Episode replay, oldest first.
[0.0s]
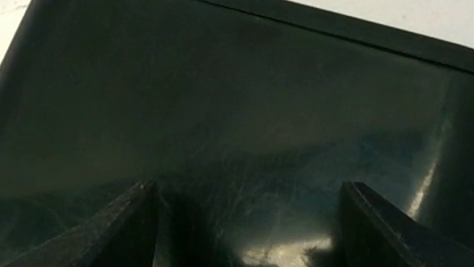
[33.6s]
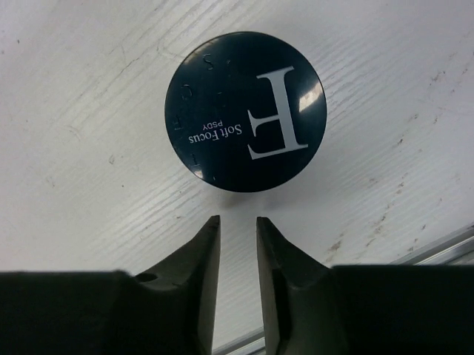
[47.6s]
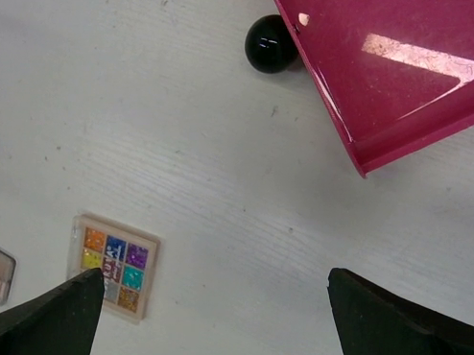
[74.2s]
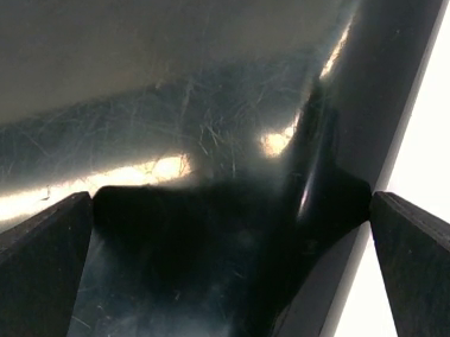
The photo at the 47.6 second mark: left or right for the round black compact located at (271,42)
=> Right
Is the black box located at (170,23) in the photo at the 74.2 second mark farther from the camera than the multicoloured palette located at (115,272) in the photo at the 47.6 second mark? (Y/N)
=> N
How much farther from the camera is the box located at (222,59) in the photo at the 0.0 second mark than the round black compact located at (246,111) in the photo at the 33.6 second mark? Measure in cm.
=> 6.0 centimeters
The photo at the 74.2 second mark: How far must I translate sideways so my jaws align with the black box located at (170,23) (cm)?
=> Left 1.8 centimeters
